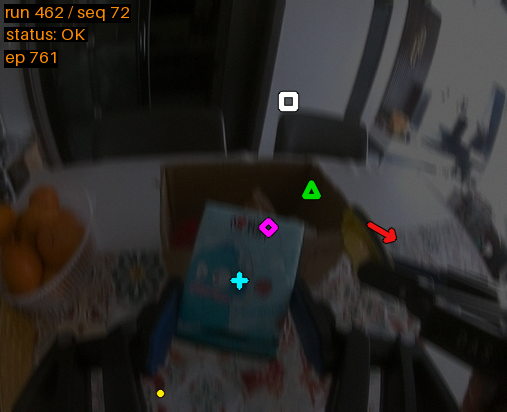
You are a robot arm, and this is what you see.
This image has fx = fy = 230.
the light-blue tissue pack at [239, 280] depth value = 10.0 cm
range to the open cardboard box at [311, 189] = 36.7 cm
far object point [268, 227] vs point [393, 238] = Point [393, 238]
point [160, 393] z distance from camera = 20.2 cm
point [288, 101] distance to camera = 136.3 cm
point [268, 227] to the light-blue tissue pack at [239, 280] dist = 2.8 cm
